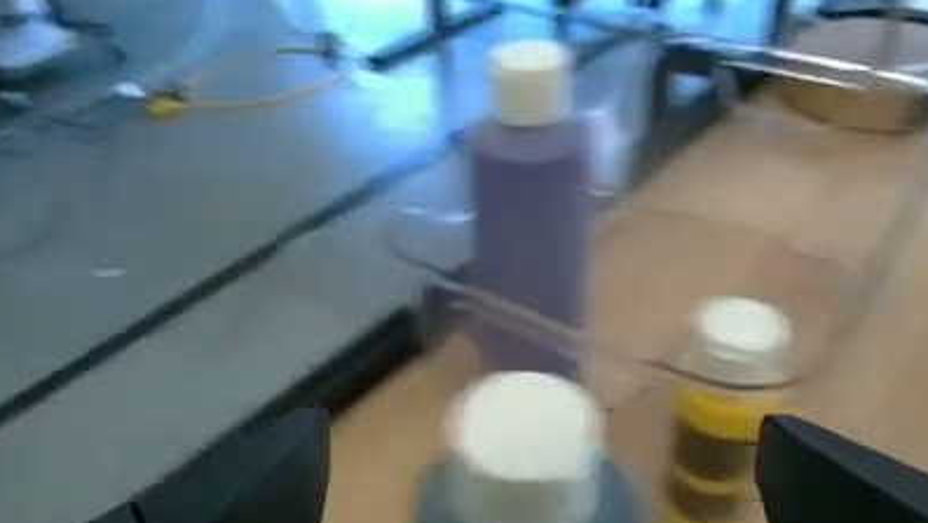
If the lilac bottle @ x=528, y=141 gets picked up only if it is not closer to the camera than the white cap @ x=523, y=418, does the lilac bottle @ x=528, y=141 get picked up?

yes

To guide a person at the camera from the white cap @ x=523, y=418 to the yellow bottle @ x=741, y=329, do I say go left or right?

right

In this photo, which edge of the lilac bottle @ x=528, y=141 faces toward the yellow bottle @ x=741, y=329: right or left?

right

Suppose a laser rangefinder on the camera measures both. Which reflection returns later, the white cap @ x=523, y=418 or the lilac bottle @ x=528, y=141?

the lilac bottle

